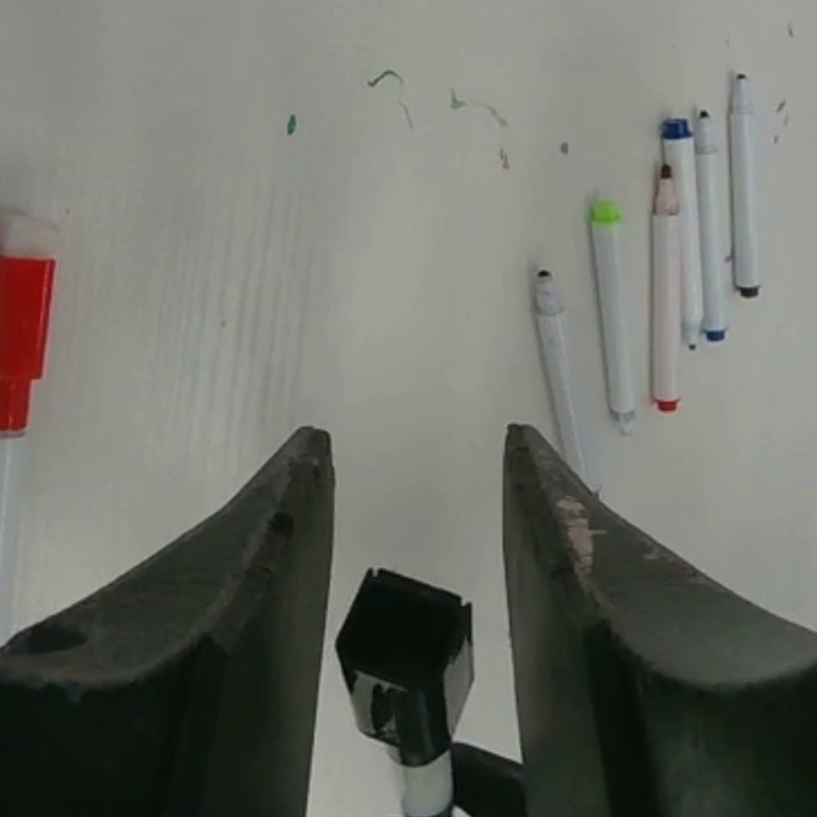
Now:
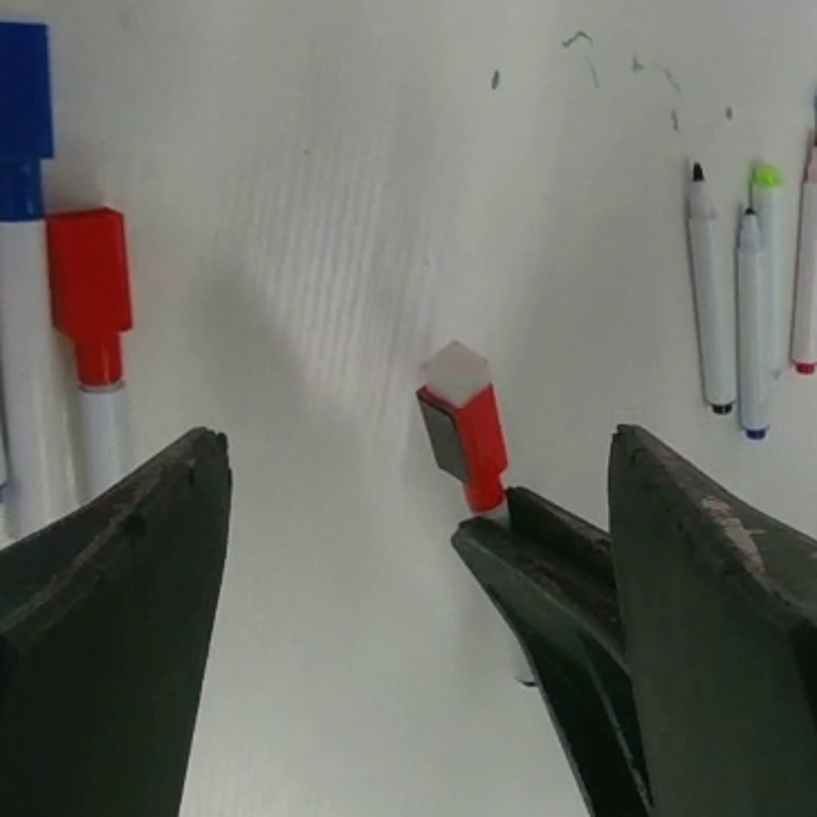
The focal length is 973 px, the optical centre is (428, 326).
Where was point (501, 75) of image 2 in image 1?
[298, 119]
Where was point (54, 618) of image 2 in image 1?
on the gripper
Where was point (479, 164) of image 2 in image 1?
[278, 217]
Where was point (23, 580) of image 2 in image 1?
on the gripper
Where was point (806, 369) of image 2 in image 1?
[668, 406]
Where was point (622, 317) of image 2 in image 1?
[458, 368]
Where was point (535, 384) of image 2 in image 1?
[362, 446]
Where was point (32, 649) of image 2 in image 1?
on the gripper
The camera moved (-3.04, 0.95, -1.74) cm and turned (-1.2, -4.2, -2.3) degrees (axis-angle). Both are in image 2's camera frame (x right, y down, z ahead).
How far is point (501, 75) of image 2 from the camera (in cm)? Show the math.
Match in image 1: (298, 119)
Lens distortion: small
With the camera's turn undone = (298, 119) rotated by (1.2, 4.2, 2.3) degrees = (378, 95)
Parallax in x = 378 - 501 = -123 px
Pixels from centre = 378 - 428 = -50 px
Depth = (focal length * move right - pixels from centre * move ahead) / parallax = (973 * (-3.04) - (-50) * (-1.74)) / (-123) = (-2957.92 - 87) / (-123) = -3044.92 / (-123) = 24.8 cm
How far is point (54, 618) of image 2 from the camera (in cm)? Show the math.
Match in image 1: it moves with the camera, so can't triangulate
Estimated depth ≈ 7.9 cm
